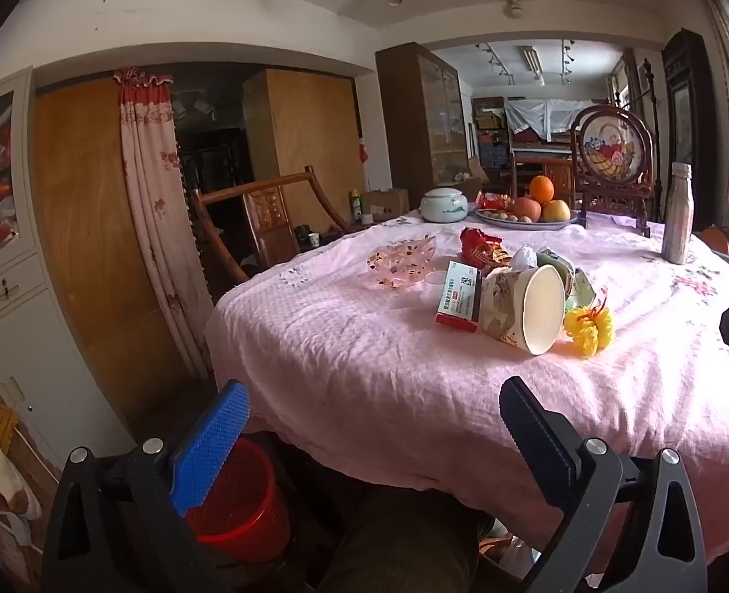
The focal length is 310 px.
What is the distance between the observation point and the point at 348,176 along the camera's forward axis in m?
2.679

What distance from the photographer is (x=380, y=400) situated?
26.8 centimetres

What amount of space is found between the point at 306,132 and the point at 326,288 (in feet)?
7.126

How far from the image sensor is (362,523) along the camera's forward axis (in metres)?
0.264

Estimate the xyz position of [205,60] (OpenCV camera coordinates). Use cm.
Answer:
(-99.8, -144.4, 127.9)

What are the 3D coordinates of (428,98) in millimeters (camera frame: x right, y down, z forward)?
(563, -1787, 2322)

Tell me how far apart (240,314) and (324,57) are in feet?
7.552

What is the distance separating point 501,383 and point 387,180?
281.4 cm

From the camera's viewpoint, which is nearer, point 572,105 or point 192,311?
point 192,311

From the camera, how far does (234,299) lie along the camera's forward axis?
461 millimetres

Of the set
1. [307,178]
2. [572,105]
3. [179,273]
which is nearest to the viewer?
[307,178]

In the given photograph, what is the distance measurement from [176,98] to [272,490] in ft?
10.419

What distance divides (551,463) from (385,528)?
0.263 m

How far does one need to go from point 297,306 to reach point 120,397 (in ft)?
5.373

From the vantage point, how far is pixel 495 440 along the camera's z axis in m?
0.199

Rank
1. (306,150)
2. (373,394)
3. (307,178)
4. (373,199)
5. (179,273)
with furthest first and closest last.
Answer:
1. (373,199)
2. (306,150)
3. (179,273)
4. (307,178)
5. (373,394)

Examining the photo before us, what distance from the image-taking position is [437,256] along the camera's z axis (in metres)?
0.554

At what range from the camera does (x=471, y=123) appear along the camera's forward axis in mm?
4595

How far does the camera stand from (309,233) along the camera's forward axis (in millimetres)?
2187

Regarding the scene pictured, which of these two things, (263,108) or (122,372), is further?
(263,108)

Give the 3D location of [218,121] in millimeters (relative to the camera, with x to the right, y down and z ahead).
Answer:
(-1751, -2063, 2914)

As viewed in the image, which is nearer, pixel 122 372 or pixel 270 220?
pixel 270 220

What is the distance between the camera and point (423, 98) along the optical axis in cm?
224.2
